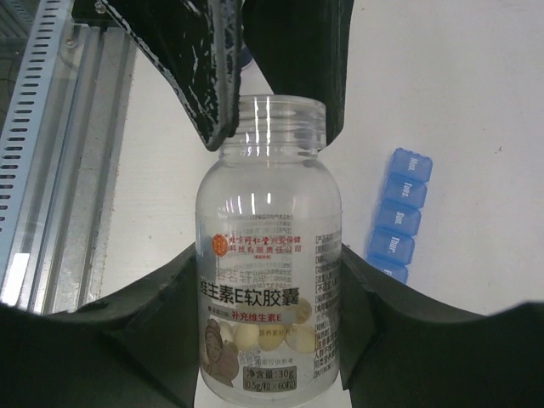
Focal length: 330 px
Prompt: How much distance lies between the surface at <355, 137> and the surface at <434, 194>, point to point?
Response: 101 millimeters

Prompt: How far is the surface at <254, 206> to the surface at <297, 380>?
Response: 54 millimeters

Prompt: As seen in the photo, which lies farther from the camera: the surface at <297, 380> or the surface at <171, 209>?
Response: The surface at <171, 209>

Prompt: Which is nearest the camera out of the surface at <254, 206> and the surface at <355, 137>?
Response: The surface at <254, 206>

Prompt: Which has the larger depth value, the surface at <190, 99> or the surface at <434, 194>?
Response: The surface at <434, 194>

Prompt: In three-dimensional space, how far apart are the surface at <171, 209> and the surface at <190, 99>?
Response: 240 millimeters

